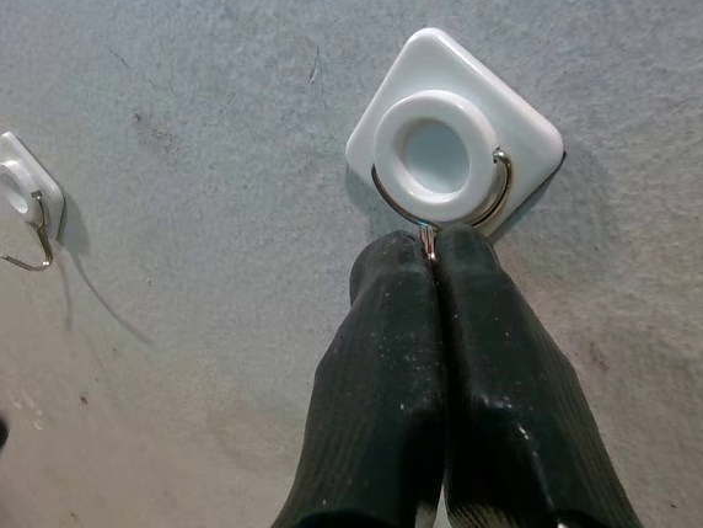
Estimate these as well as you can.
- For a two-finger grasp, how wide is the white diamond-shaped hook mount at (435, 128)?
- 4.1 centimeters, roughly.
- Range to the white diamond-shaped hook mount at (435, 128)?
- 10.6 centimeters from the camera.
